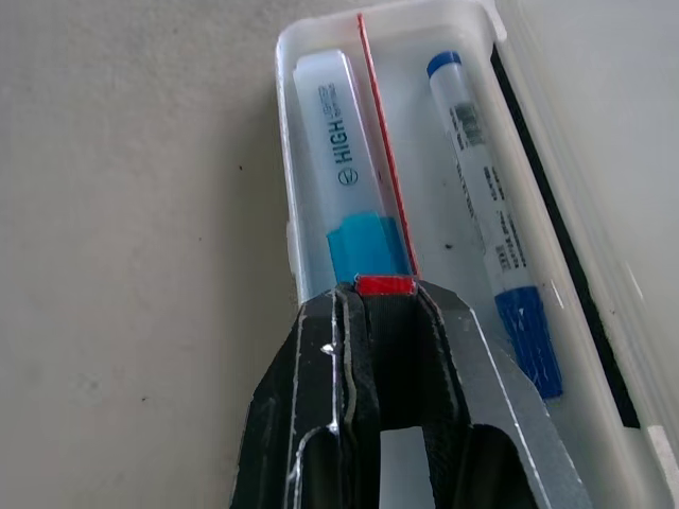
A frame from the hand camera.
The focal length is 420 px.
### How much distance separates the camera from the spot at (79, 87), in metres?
0.198

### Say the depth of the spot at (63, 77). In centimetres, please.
20.2

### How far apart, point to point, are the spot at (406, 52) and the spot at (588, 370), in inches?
5.4

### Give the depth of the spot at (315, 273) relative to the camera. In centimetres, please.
14.6

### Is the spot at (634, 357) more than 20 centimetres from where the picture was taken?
No

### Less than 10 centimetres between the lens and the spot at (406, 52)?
No

